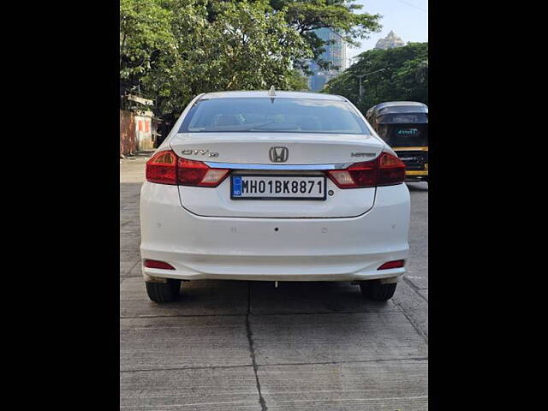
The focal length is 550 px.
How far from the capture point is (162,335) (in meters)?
3.39

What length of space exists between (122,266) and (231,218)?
7.91 ft

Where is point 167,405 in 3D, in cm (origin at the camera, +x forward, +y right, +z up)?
(252, -49, -92)

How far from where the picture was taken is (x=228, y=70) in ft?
68.8

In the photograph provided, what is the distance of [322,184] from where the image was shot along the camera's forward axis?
126 inches

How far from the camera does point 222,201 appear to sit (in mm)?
3166

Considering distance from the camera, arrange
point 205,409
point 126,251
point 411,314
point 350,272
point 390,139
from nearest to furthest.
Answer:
1. point 205,409
2. point 350,272
3. point 411,314
4. point 126,251
5. point 390,139

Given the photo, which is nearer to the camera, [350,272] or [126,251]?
[350,272]

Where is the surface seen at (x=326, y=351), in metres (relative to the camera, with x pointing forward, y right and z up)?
(3.16, 0.30, -0.84)

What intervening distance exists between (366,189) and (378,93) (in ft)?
158

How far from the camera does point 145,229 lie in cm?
336

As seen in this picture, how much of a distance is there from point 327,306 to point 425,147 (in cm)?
943

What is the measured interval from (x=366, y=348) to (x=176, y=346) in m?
1.11

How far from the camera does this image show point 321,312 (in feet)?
12.6

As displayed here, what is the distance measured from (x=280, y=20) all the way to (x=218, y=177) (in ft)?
65.9

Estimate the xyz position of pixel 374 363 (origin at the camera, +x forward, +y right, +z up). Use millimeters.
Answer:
(3006, 552, -866)

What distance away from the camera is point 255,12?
20.9m

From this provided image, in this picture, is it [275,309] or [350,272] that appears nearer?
[350,272]

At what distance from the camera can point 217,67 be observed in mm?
20344

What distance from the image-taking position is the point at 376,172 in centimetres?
330

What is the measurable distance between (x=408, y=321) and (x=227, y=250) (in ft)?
4.56

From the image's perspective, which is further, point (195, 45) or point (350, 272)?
point (195, 45)

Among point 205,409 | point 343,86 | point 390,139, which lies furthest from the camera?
point 343,86
